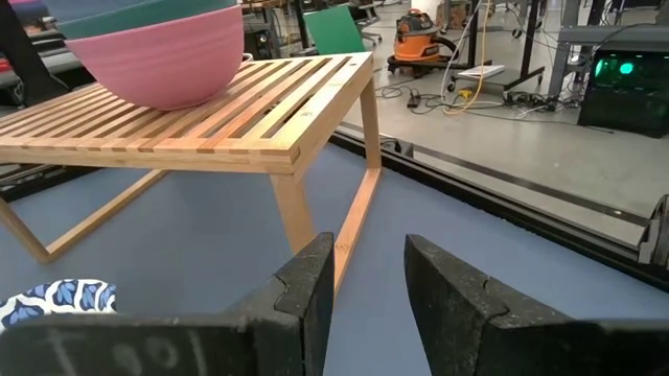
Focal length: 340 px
Is the pixel column number of the red bowl @ <165, 63> lower than that of the image's centre column?
[a] yes
[b] no
Answer: [a]
Which border of the frame, left or right, lies furthest from the red bowl @ <165, 63>?
[a] left
[b] right
Answer: [b]
